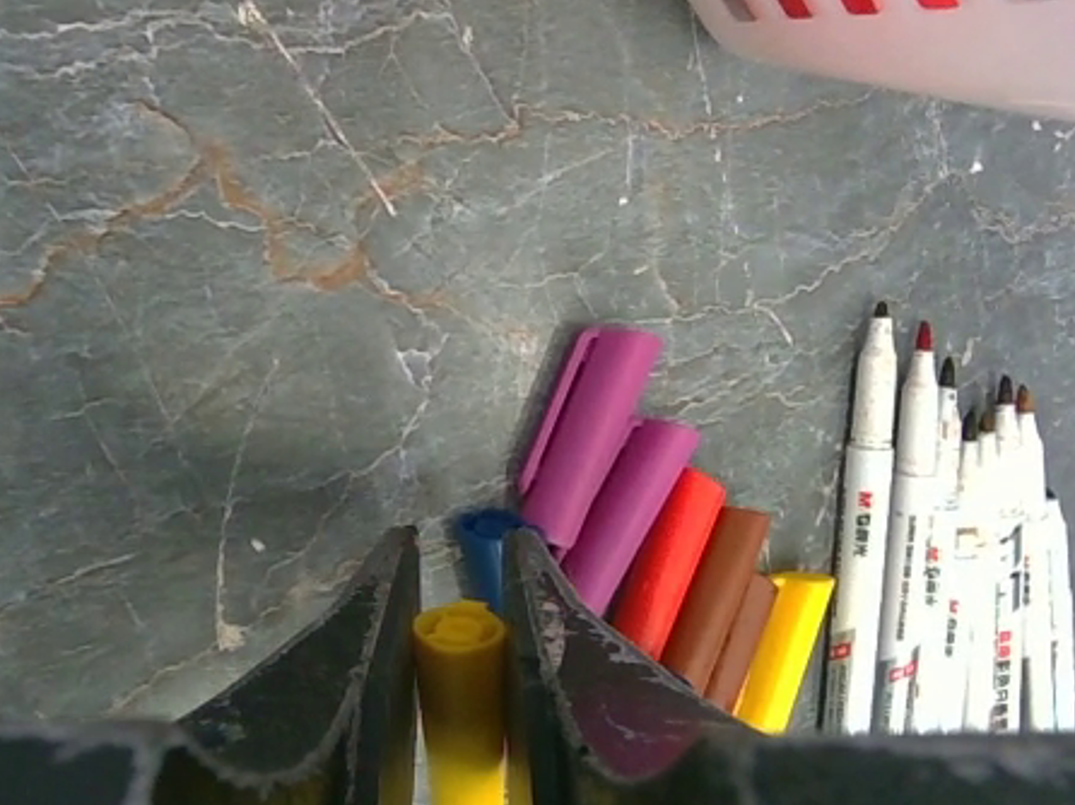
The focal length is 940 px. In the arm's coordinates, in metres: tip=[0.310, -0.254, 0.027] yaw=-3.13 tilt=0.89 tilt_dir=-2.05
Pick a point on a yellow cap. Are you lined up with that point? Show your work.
Yellow cap: pixel (466, 695)
Spot straight below the gripper: (416, 530)
Error right in the picture ≈ -0.013 m (as if seen from straight overhead; perspective puts the point's pixel right of the landing spot)
Error up in the picture ≈ -0.012 m
Picture right, in the arm's axes = (cos(yaw), sin(yaw)) = (cos(-3.13), sin(-3.13)) = (-1.000, -0.012)
Picture up, in the arm's axes = (-sin(yaw), cos(yaw)) = (0.012, -1.000)
Move = error right × picture right + error up × picture up = -0.013 × (-1.000, -0.012) + (-0.012) × (0.012, -1.000) = (0.013, 0.012) m
Goal = tip + move = (0.310, -0.254) + (0.013, 0.012) = (0.323, -0.242) m
Distance to move = √(0.013² + 0.012²) = 0.018 m
Lined up (within 0.02 m)? 0.018 < 0.02, so yes
